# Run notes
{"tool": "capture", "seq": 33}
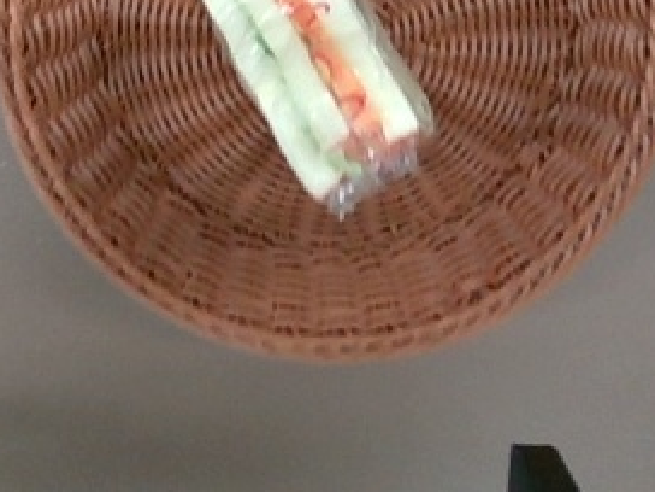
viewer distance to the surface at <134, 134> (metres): 0.45
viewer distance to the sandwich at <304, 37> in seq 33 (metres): 0.34
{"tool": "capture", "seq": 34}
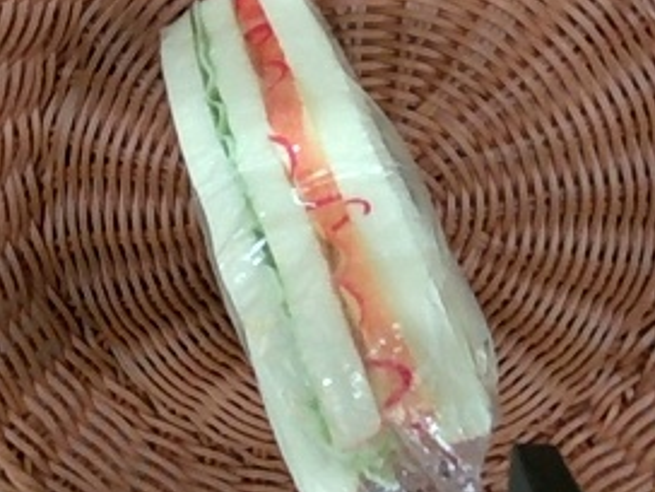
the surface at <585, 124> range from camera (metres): 0.30
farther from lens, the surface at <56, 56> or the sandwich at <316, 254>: surface at <56, 56>
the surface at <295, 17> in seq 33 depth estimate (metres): 0.35
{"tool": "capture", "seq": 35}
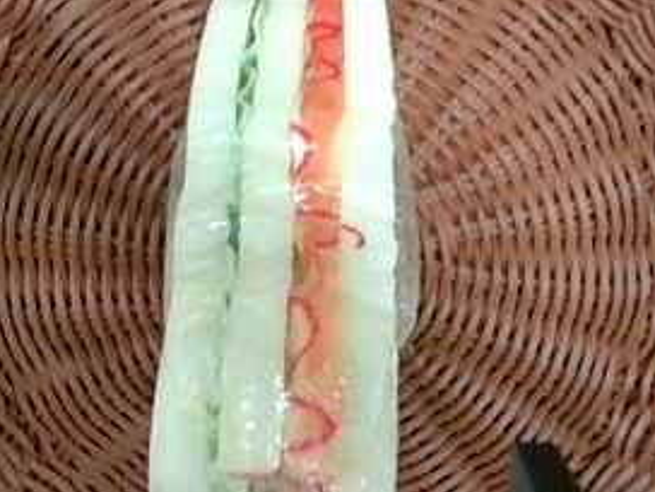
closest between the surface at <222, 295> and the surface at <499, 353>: surface at <222, 295>
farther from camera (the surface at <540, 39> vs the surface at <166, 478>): surface at <540, 39>
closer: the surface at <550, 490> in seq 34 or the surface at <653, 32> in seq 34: surface at <550, 490> in seq 34
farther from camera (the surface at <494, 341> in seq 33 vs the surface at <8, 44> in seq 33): surface at <494, 341> in seq 33
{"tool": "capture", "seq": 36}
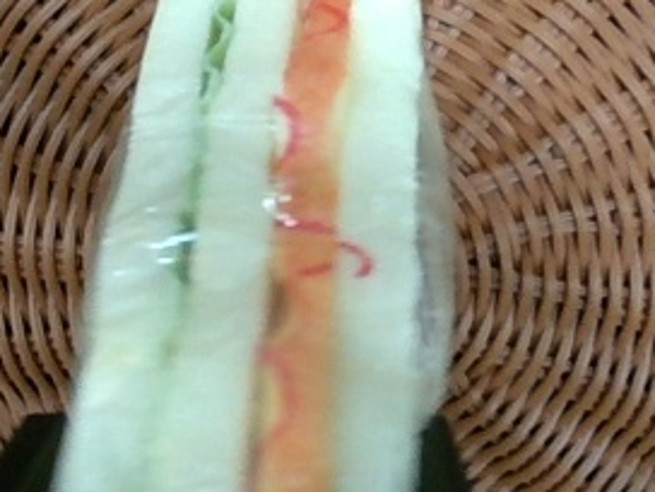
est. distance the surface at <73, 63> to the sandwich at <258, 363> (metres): 0.11
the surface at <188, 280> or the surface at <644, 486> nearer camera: surface at <188, 280>
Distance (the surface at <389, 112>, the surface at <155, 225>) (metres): 0.04
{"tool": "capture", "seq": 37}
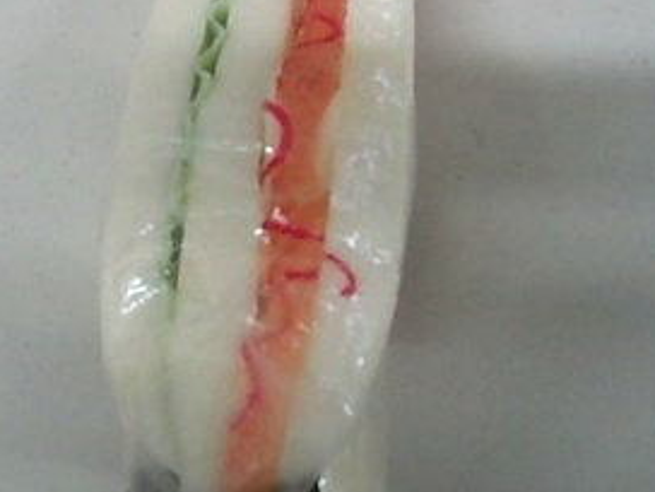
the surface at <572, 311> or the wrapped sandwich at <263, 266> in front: wrapped sandwich at <263, 266>
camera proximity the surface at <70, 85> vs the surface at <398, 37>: surface at <398, 37>
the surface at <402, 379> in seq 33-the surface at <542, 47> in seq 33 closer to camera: surface at <542, 47> in seq 33
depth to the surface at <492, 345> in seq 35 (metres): 0.29
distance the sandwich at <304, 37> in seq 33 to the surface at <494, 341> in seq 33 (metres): 0.23
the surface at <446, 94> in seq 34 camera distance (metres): 0.30
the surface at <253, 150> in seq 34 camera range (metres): 0.24
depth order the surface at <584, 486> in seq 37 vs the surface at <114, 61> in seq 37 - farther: surface at <584, 486> in seq 37
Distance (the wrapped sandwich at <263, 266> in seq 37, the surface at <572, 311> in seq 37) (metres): 0.12
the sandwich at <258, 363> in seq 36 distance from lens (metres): 0.13
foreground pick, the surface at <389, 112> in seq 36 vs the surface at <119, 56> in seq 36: surface at <389, 112> in seq 36
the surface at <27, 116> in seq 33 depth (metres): 0.40
